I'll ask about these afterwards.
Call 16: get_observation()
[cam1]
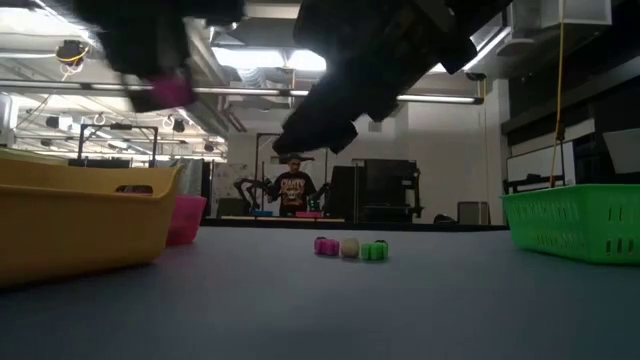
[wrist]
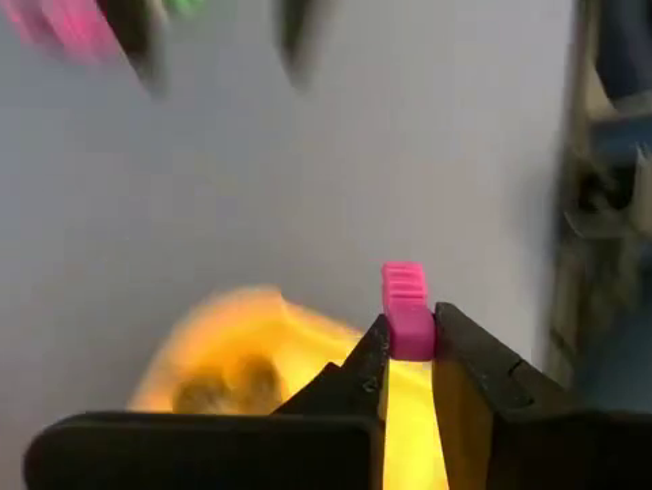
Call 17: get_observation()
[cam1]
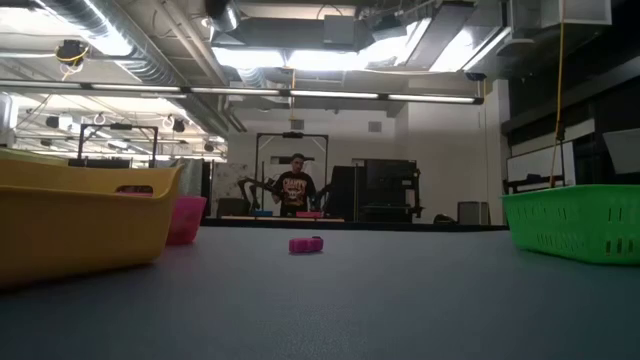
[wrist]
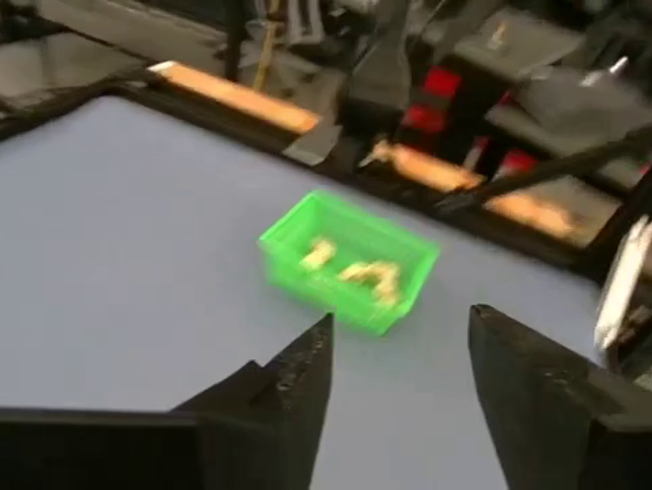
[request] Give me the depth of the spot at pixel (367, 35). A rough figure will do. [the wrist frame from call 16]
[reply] 9 inches
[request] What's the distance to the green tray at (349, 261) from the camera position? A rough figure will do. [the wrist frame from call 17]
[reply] 20 inches
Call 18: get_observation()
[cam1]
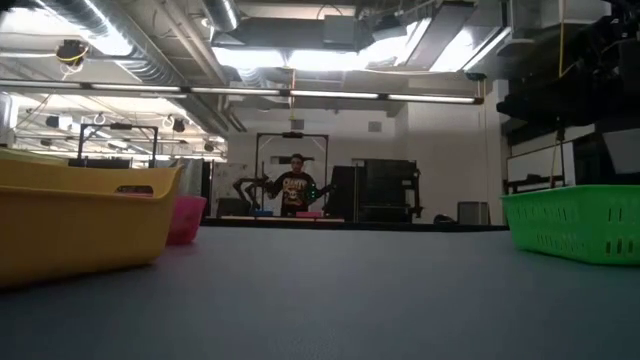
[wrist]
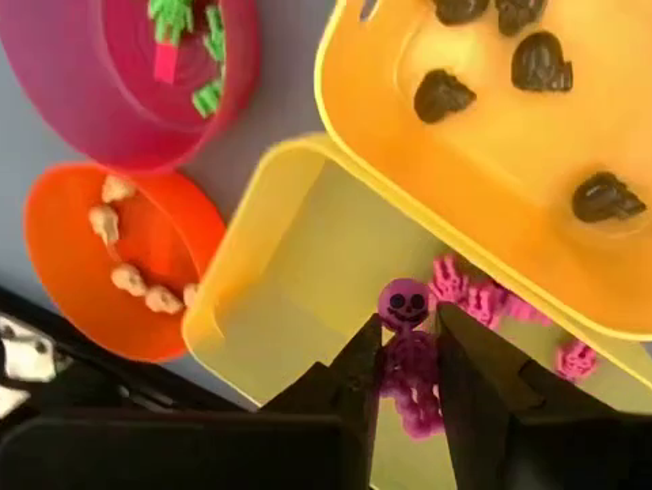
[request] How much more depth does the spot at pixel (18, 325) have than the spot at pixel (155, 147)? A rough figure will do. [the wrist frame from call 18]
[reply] 4 inches
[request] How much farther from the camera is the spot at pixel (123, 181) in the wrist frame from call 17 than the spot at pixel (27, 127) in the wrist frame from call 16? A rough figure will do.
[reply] 14 inches
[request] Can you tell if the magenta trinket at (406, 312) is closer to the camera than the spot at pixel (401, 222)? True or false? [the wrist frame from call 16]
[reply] true
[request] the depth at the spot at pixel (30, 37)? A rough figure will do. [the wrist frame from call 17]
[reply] 106 inches
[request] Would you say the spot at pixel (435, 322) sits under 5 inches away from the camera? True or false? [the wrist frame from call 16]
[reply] true
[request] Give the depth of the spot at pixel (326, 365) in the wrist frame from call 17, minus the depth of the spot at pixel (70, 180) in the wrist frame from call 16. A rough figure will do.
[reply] -3 inches
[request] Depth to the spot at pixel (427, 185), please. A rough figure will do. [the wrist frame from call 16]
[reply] 9 inches
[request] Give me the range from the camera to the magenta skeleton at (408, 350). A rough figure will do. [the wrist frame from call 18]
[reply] 4 inches
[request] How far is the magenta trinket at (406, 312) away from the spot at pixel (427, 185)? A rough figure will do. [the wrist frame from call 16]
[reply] 6 inches
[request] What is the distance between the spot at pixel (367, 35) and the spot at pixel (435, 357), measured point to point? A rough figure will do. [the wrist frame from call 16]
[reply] 8 inches
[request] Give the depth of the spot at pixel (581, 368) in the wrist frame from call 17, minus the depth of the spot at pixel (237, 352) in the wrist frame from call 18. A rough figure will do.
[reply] -7 inches
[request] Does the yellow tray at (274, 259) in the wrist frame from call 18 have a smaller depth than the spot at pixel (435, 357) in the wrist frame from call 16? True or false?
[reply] false
